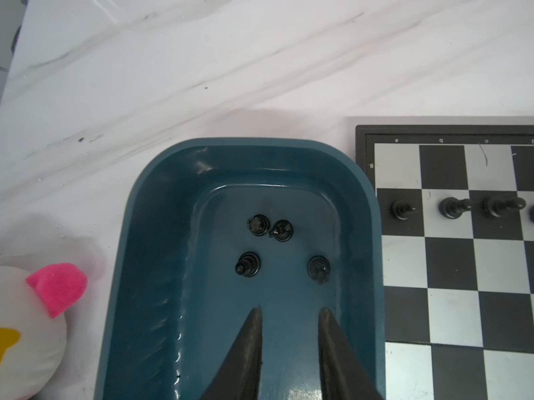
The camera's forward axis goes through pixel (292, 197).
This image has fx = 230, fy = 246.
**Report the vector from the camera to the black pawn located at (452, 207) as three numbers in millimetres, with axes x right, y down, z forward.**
(122, 9, 169)

